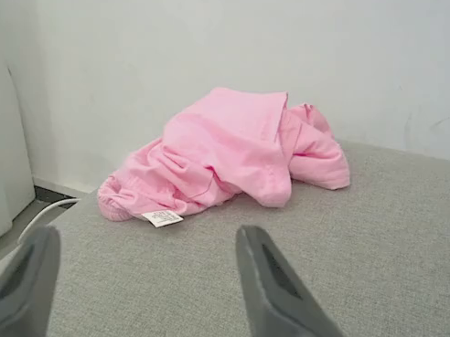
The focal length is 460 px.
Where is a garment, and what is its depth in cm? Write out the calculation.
Location: (241, 142)
Edges: (127, 158), (334, 139)
Apparent span = sqrt((334 - 127)^2 + (158 - 139)^2) = 208 px
Actual span: about 19.6 cm
Depth = focal length * actual span / apparent span = 460 * 19.6 / 208 = 43.3 cm
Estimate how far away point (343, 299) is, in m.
0.305
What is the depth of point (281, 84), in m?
0.740
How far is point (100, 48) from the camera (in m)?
0.897
